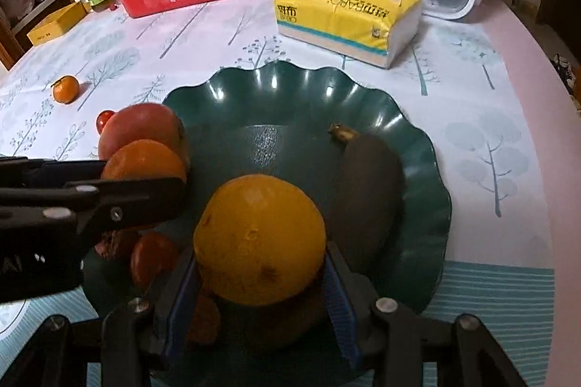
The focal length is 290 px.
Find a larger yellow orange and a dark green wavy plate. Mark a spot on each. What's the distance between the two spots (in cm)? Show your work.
Larger yellow orange: pixel (260, 232), depth: about 9.4 cm
Dark green wavy plate: pixel (263, 120), depth: about 22.9 cm
Offset in the image plane: about 6.0 cm
Depth offset = 22.9 - 9.4 = 13.5 cm
Straight-line distance = sqrt(offset in the image plane^2 + depth offset^2) = sqrt(6.0^2 + 13.5^2) = 14.8 cm
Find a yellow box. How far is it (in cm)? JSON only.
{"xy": [61, 21], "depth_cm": 52.6}
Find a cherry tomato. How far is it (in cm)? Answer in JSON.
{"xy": [154, 254], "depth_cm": 15.3}
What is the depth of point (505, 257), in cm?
13.4
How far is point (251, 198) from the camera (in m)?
0.101
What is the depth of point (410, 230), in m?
0.145
